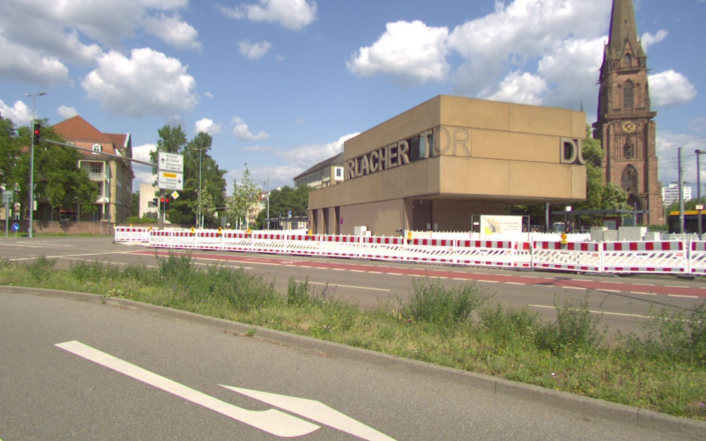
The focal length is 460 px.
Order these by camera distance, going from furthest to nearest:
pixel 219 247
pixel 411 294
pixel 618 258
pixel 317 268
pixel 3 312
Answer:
pixel 219 247 → pixel 618 258 → pixel 317 268 → pixel 411 294 → pixel 3 312

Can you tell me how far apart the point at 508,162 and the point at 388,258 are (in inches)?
342

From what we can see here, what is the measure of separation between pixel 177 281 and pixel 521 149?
19903mm

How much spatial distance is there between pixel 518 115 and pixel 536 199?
441 centimetres

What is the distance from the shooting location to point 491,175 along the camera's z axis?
76.7ft

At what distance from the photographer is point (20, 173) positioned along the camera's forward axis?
219 ft

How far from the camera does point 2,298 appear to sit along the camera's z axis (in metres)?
8.15

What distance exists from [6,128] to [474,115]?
261ft

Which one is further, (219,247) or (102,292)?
(219,247)

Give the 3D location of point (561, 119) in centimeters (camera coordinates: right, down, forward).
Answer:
(1103, -520, 2521)

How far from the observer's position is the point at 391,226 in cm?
2691

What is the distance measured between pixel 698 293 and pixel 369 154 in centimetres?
2132

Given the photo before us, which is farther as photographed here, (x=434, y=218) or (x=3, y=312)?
(x=434, y=218)

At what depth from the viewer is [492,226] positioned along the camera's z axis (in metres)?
24.3

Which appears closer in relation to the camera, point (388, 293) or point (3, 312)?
point (3, 312)

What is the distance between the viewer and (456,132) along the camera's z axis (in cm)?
2262

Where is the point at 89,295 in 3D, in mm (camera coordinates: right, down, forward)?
(-4834, 1343, 8067)

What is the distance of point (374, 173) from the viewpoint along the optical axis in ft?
96.2

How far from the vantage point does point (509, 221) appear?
24697 mm

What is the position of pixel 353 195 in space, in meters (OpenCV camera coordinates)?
(0.05, -1.71, 32.16)

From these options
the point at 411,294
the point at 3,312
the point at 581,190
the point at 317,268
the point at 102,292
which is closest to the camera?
the point at 3,312

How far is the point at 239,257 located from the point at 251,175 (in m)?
13.9

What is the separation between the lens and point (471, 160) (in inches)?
905
